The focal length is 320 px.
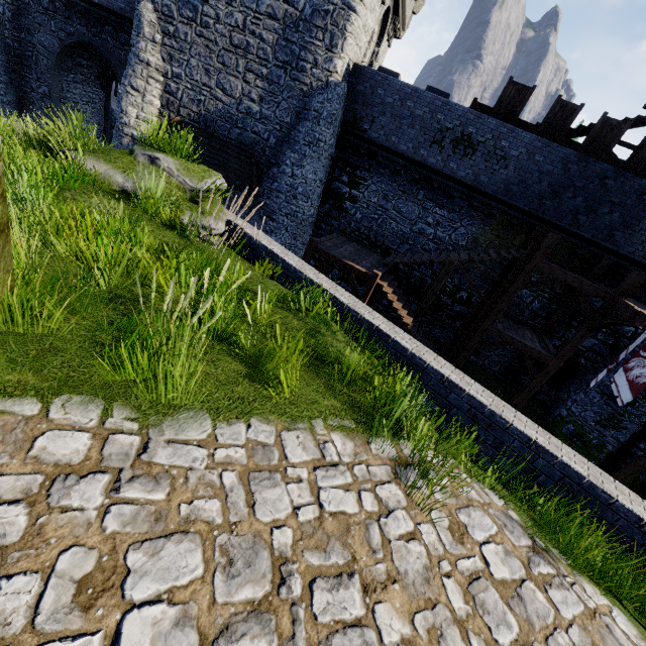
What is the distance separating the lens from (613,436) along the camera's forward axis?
12805 millimetres

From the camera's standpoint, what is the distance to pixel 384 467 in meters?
3.22

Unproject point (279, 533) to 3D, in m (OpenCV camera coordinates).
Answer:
(-0.32, 1.53, 2.35)

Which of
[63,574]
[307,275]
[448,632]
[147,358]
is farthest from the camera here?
[307,275]

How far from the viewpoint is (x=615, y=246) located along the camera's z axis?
44.5 ft

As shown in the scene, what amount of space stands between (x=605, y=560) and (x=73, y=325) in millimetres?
5894

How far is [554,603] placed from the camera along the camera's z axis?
2.73m

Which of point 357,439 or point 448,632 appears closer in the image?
point 448,632

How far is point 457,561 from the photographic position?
271 cm

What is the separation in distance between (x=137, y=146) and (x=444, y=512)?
329 inches

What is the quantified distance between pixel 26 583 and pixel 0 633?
7.5 inches

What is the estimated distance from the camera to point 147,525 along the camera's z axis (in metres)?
2.08

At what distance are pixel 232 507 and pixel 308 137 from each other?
15.9 meters

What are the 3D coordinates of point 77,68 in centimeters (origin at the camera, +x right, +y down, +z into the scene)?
(-1563, -1621, 2055)

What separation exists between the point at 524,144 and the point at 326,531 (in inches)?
654

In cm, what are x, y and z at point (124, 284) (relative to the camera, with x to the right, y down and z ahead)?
(-248, -49, 404)

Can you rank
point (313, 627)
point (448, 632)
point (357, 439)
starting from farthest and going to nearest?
1. point (357, 439)
2. point (448, 632)
3. point (313, 627)

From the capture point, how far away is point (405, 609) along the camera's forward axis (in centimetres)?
225

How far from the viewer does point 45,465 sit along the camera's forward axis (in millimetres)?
2135

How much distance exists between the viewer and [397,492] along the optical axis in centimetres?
304

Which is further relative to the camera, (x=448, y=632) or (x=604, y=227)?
(x=604, y=227)

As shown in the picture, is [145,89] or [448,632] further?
[145,89]

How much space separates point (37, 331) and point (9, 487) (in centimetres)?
148
